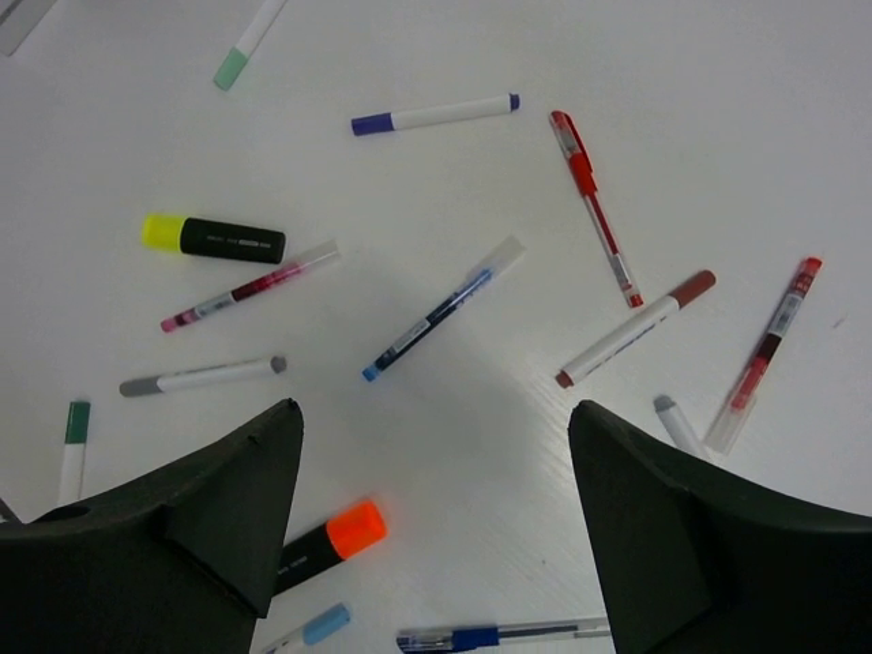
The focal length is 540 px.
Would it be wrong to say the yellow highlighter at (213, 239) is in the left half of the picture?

no

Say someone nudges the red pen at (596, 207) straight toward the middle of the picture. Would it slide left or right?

left

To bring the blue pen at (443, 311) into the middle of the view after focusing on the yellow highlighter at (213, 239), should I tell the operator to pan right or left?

right

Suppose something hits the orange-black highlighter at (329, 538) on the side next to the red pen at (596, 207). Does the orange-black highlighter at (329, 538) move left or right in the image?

left

